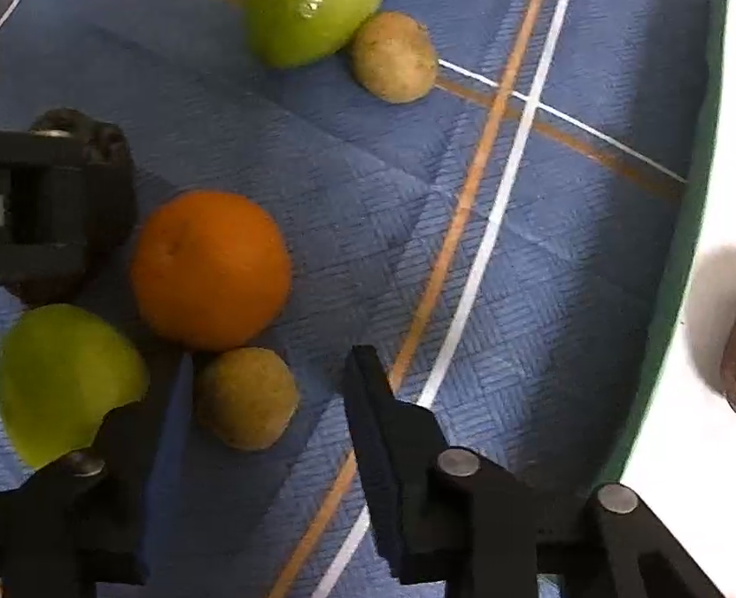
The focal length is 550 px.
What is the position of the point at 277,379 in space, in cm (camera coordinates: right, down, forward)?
(-2.0, 1.8, 12.1)

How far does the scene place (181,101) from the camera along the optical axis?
0.149m

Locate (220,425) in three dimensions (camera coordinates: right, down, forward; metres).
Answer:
(-0.033, 0.030, 0.120)

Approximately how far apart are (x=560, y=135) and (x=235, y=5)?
0.114 meters

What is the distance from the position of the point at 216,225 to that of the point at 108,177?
0.033 m

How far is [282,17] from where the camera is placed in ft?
0.429

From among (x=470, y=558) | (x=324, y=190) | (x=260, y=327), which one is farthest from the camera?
(x=324, y=190)

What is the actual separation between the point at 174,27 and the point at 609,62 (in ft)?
0.489

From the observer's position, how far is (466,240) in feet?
0.472

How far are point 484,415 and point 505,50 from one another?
11.1 centimetres

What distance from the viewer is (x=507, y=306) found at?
14.0 centimetres

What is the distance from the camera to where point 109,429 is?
0.085 m

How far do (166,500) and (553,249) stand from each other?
0.115m

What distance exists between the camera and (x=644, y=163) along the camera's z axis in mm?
152

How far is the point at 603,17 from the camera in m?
0.164

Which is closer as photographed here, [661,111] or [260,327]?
[260,327]

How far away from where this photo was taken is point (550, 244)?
14.5 cm

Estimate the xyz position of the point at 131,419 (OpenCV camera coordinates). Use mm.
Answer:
(-40, 22, 88)

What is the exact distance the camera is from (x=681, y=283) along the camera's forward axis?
11.8 cm

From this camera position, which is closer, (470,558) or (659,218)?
(470,558)

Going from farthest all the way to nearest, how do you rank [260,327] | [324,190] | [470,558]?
[324,190]
[260,327]
[470,558]

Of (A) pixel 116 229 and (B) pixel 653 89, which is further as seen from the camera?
(B) pixel 653 89

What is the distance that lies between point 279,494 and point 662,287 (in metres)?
0.114
